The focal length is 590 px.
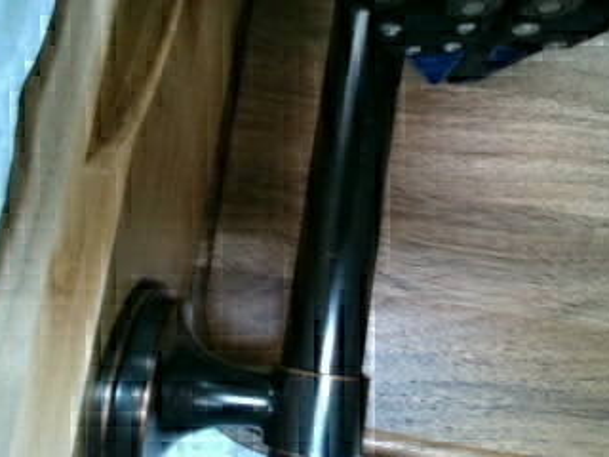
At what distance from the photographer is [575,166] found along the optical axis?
226 millimetres

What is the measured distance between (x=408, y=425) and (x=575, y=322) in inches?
2.90

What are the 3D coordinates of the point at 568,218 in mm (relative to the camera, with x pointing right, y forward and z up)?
(102, 223, 4)

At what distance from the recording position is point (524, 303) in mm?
218

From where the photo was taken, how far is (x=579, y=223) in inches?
8.77

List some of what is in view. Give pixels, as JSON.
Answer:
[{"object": "bar", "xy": [337, 238]}]

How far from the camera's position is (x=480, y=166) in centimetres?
22.6

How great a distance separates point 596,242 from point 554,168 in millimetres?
33

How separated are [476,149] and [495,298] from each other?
2.28 inches

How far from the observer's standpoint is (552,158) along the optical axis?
0.226 m

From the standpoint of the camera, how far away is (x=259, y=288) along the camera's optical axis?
221mm

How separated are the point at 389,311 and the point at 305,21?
11.9 cm

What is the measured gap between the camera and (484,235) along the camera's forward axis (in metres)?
0.222

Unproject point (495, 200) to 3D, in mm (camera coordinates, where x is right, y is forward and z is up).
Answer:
(74, 224, 11)

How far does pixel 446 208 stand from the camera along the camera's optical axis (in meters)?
0.224
